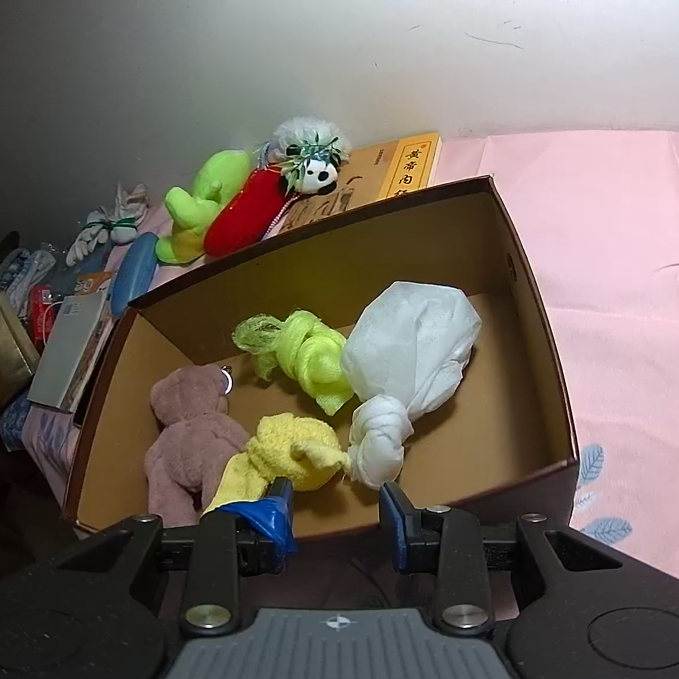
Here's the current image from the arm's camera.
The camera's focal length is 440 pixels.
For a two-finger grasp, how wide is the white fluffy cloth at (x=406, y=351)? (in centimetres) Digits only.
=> 7.3
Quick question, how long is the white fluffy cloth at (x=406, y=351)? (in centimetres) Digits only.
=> 13.3
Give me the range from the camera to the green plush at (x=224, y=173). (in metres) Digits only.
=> 0.562
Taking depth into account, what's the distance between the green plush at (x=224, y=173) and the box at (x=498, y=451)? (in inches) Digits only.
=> 20.6
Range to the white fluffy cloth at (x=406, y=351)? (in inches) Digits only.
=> 10.9
